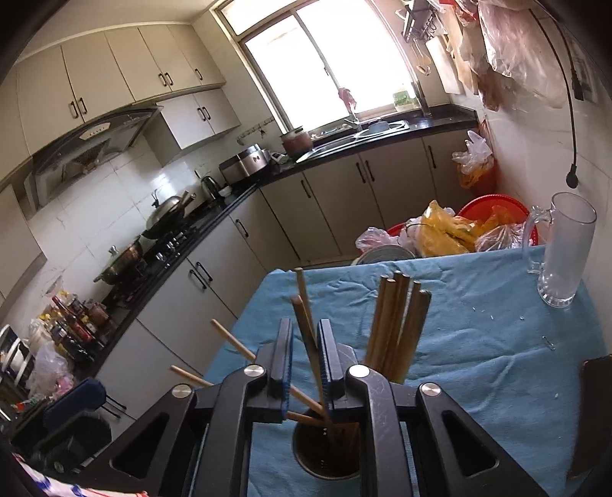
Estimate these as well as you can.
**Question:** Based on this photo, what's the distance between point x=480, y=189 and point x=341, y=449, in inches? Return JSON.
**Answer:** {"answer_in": 44.8}

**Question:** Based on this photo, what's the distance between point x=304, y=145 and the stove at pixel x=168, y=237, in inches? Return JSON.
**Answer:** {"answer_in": 45.0}

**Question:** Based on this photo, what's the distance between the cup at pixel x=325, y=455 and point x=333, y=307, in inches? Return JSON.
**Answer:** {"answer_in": 10.8}

